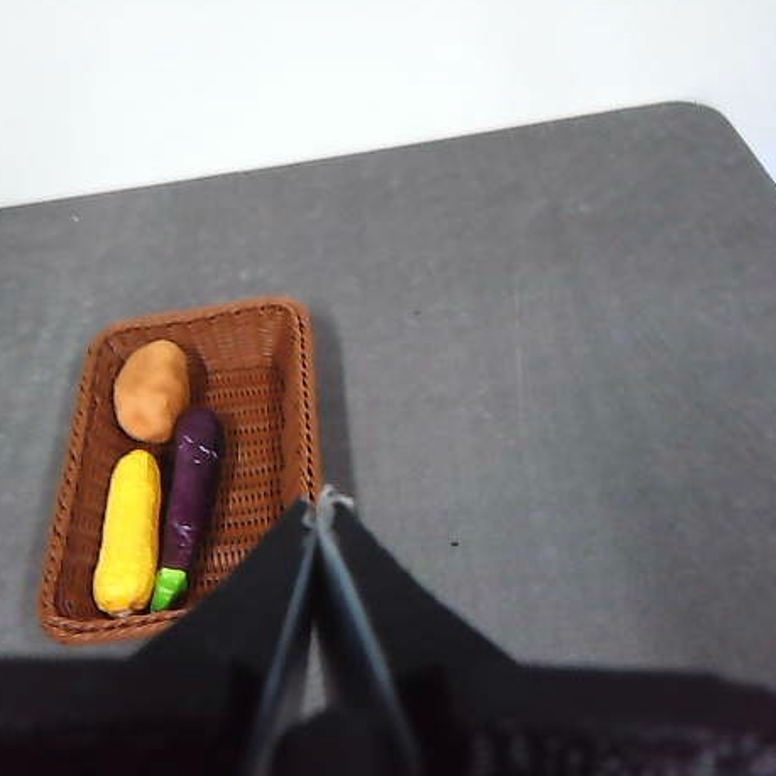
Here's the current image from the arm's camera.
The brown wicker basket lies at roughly 67 cm from the camera.
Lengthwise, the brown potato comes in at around 9 cm.
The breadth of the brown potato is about 6 cm.
